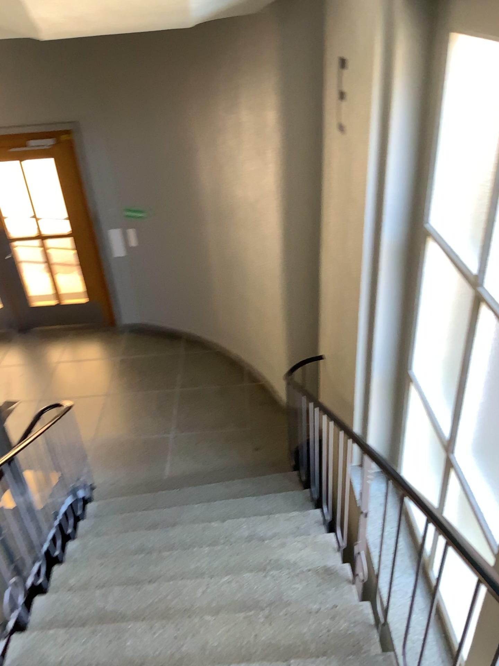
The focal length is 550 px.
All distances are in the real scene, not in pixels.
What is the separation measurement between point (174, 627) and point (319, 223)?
2967 mm

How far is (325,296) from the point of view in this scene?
4441 mm

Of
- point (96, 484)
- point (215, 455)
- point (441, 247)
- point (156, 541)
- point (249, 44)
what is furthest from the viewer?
point (215, 455)

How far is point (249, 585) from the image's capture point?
9.08 ft

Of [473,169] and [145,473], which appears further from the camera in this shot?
[145,473]

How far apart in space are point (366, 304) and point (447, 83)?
3.83 feet

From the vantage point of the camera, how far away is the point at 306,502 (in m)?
3.73

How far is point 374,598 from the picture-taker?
2.39 meters

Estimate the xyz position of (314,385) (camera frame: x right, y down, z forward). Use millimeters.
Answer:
(571, 511, 4777)

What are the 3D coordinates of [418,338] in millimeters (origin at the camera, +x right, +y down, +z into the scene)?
(935, 68, 3041)

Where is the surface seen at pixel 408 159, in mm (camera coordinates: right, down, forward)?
(740, -773, 2564)

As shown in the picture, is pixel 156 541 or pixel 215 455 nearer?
pixel 156 541

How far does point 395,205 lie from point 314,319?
234 centimetres

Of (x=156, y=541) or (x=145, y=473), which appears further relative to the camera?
(x=145, y=473)

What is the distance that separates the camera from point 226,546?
10.5 ft

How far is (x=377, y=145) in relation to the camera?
101 inches

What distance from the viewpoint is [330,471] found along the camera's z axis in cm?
324

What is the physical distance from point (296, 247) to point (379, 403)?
5.52 ft

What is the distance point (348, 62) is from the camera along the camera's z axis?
10.7 feet

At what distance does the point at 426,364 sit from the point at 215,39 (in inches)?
121

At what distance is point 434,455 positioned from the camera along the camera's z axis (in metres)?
2.79

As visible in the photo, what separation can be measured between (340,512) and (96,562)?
1.44m

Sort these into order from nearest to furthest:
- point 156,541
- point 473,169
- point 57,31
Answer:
point 473,169 < point 57,31 < point 156,541
